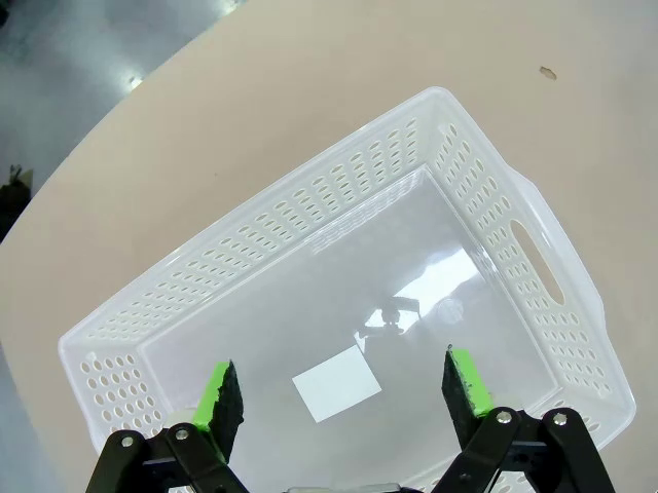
Which of the small white sticker at (337, 382) and the spot at (206, 469) is the camera farther from? -> the small white sticker at (337, 382)
How far is the spot at (44, 226) from where the picture was taken? No need to be exact. -> approximately 30 centimetres
The small white sticker at (337, 382) to the spot at (172, 237), how far? No need to be exact. -> approximately 16 centimetres
The spot at (52, 90) and the spot at (171, 196): which of them is farther from the lens? -> the spot at (52, 90)
